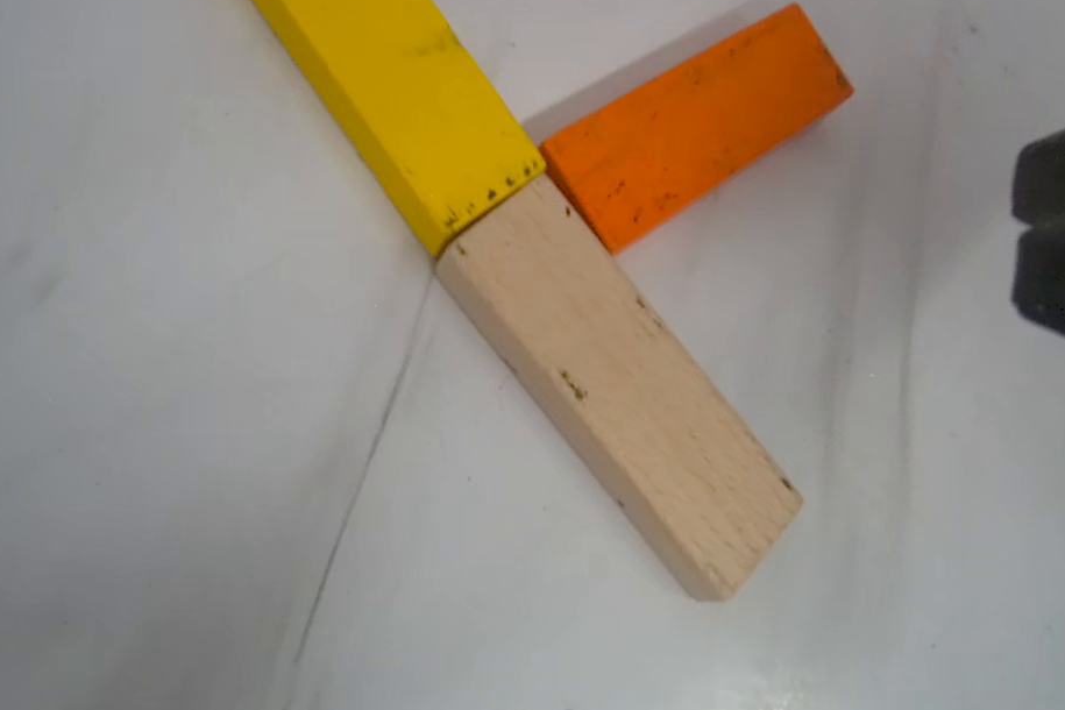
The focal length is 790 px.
- distance camera the beige block seen at [532, 275]
No need to be exact.
- 16 centimetres
- distance camera the orange block seen at [680, 134]
No need to be exact.
- 19 centimetres
- What size is the beige block seen at [532, 275] along its longest edge? No need to be exact.
- 9 centimetres
- Before I do anything, I need to know how wide the orange block seen at [680, 134] is. No need to be exact.
- 3 centimetres
